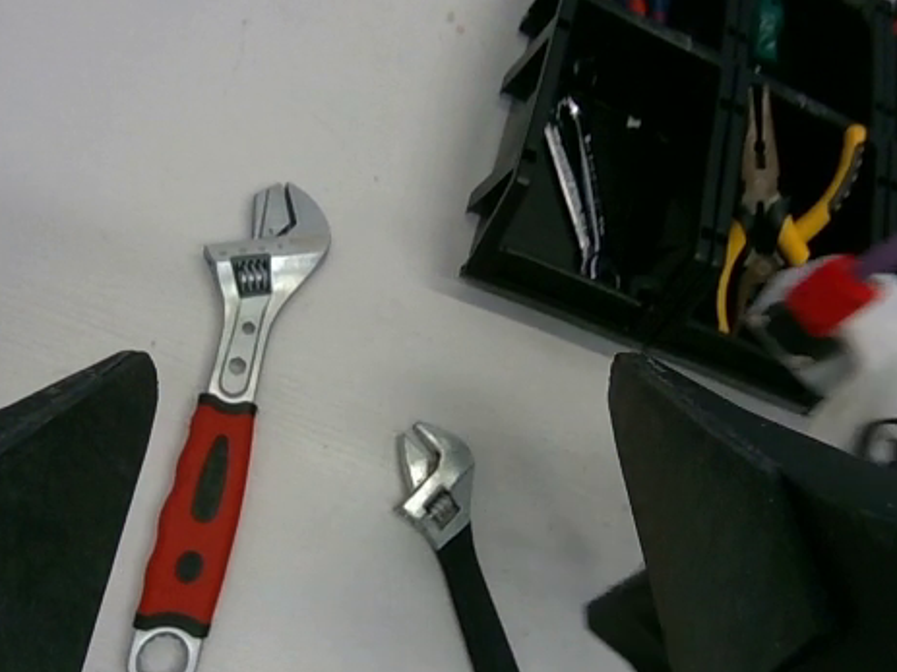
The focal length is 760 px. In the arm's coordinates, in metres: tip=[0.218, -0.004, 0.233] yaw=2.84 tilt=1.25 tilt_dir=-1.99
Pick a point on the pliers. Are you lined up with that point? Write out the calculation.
Pliers: pixel (764, 227)
Where the gripper would land if lowered vertically: (245, 479)
Error right in the image: about 0.299 m
Error up in the image: about 0.153 m
Image right, in the arm's axes = (cos(yaw), sin(yaw)) = (cos(2.84), sin(2.84)) = (-0.955, 0.297)
Image up, in the arm's axes = (-sin(yaw), cos(yaw)) = (-0.297, -0.955)
Move = error right * image right + error up * image up = 0.299 * (-0.955, 0.297) + 0.153 * (-0.297, -0.955) = (-0.331, -0.057) m
Target = tip + move = (0.218, -0.004) + (-0.331, -0.057) = (-0.113, -0.061) m
Distance to move = sqrt((-0.331)^2 + (-0.057)^2) = 0.336 m
Lined up (within 0.02 m)? 0.336 >= 0.02, so no
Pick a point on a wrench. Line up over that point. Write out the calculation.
Wrench: pixel (260, 270)
Where the gripper would land if lowered vertically: (245, 479)
Error right in the image: about 0.001 m
Error up in the image: about 0.106 m
Image right, in the arm's axes = (cos(yaw), sin(yaw)) = (cos(2.84), sin(2.84)) = (-0.955, 0.297)
Image up, in the arm's axes = (-sin(yaw), cos(yaw)) = (-0.297, -0.955)
Move = error right * image right + error up * image up = 0.001 * (-0.955, 0.297) + 0.106 * (-0.297, -0.955) = (-0.032, -0.101) m
Target = tip + move = (0.218, -0.004) + (-0.032, -0.101) = (0.186, -0.105) m
Distance to move = sqrt((-0.032)^2 + (-0.101)^2) = 0.106 m
Already lined up (within 0.02 m)? 0.106 >= 0.02, so no
